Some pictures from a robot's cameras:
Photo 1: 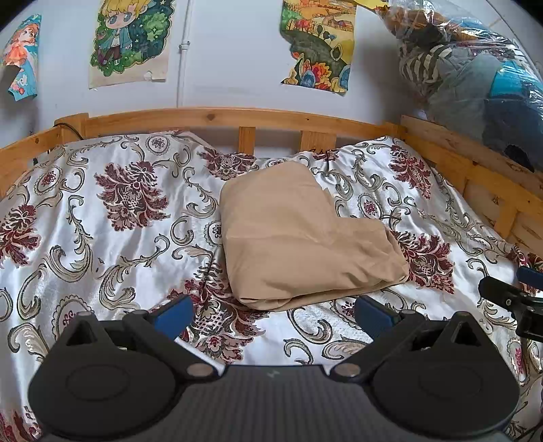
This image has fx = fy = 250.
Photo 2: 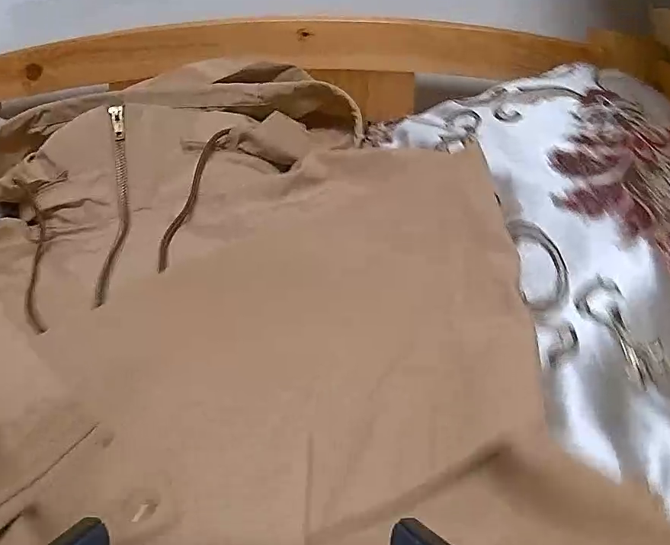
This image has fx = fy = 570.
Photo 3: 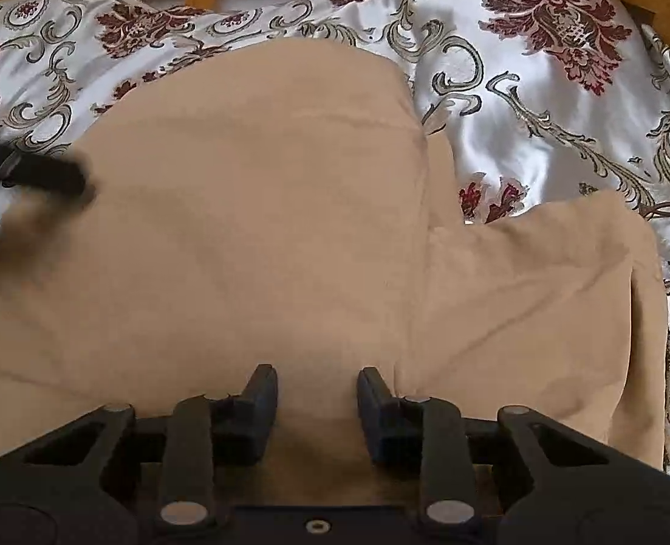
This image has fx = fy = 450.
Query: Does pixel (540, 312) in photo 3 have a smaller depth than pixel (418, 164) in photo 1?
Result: yes
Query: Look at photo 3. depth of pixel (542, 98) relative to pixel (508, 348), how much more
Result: 174 mm
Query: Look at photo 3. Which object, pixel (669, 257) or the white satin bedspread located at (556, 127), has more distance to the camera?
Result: the white satin bedspread located at (556, 127)
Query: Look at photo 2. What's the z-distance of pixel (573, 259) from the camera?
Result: 328 mm
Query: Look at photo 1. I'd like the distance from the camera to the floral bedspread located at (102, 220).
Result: 348 mm
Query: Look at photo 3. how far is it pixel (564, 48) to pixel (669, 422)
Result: 348 mm
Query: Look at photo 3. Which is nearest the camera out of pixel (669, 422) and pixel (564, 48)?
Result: pixel (669, 422)
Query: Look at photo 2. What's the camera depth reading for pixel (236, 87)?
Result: 461 mm
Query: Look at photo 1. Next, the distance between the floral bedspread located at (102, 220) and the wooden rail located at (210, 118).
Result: 455 mm
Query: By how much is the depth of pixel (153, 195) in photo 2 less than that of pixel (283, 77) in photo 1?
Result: 340 mm
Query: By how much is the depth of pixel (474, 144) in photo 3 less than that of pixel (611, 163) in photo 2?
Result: 88 mm
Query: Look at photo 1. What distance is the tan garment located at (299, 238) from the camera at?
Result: 359 mm
